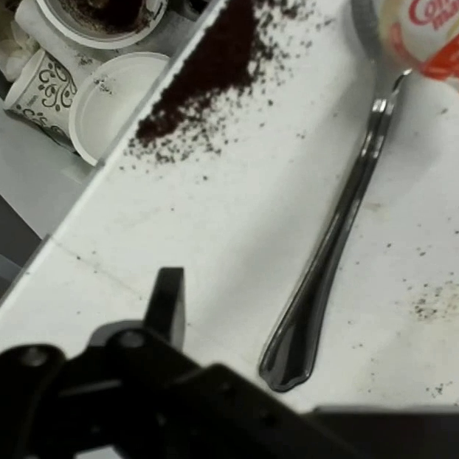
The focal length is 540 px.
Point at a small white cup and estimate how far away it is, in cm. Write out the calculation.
Location: (41, 94)
Edges: (34, 122), (63, 66)
Apparent size = sqrt((63 - 34)^2 + (122 - 66)^2) = 63 px
Actual size ≈ 7.7 cm
Depth = focal length * actual size / apparent size = 540 * 7.7 / 63 = 66.0 cm
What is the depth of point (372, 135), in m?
0.186
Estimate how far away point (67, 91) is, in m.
0.653
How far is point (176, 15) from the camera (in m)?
0.663
